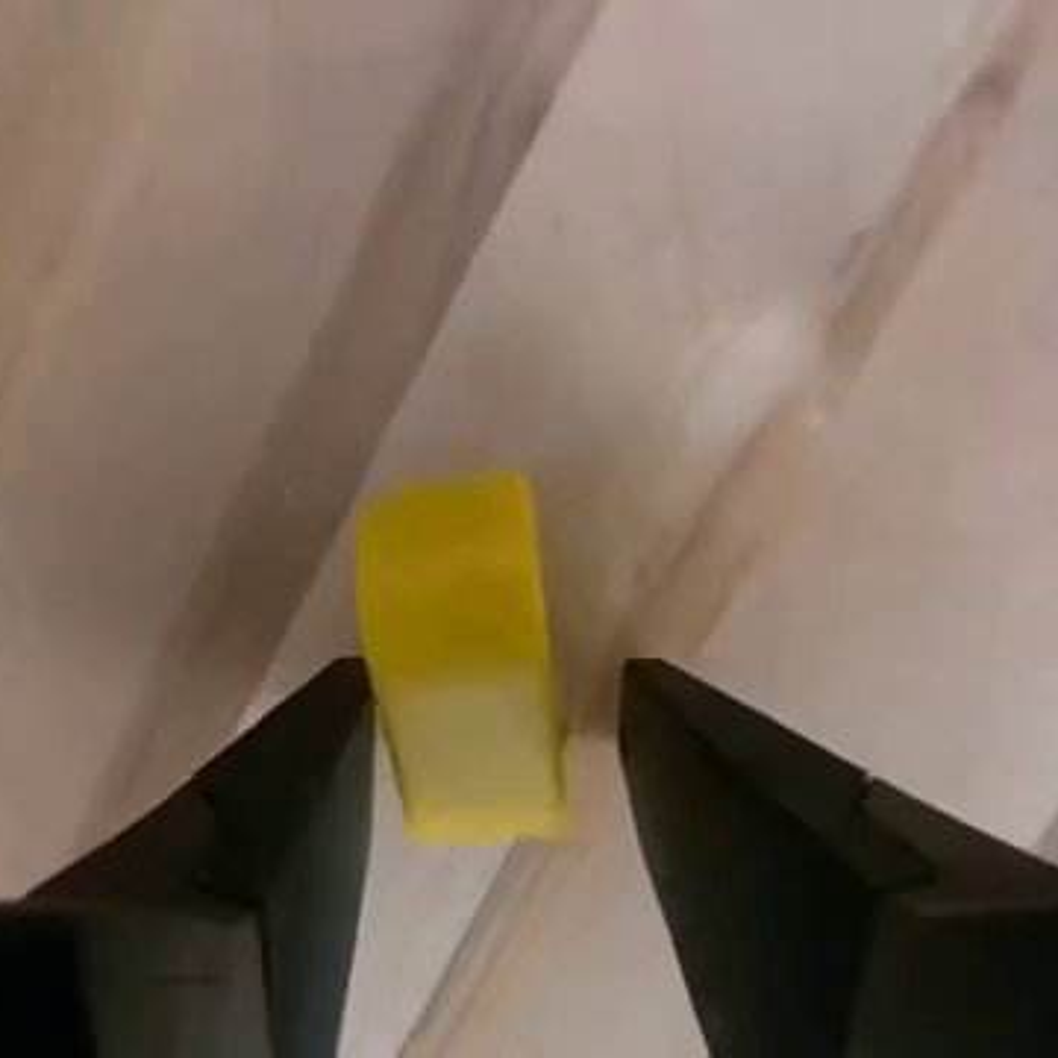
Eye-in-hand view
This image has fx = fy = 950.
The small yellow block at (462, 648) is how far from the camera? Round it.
4 in or so.

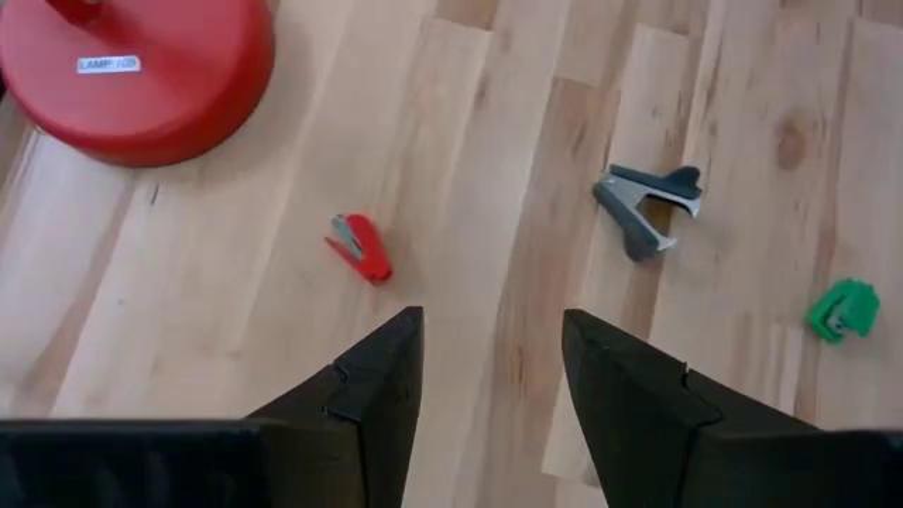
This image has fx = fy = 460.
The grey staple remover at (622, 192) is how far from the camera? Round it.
10 in or so.

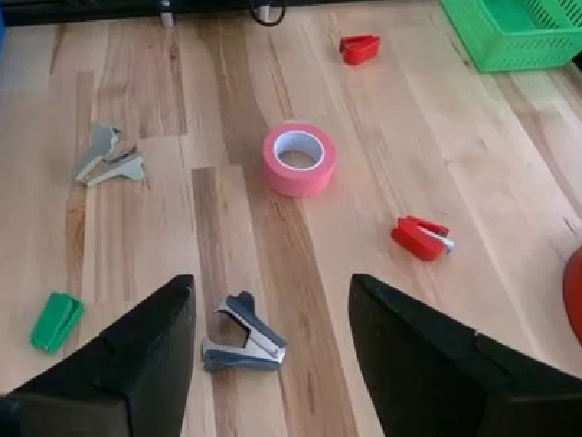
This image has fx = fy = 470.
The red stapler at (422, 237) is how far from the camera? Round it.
14 in or so.

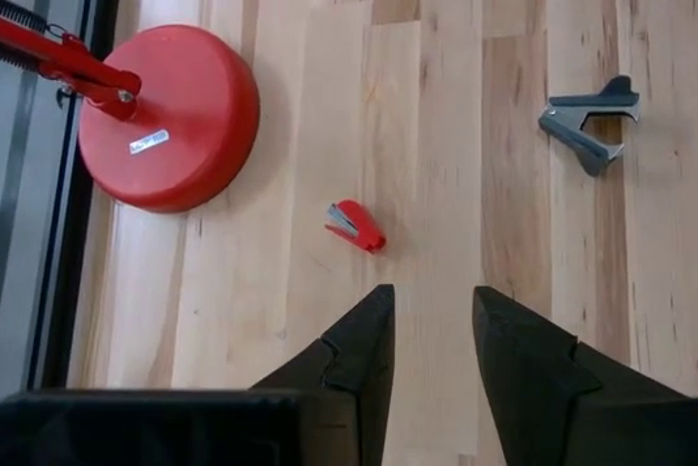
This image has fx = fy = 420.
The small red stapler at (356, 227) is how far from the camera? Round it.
11 in or so.

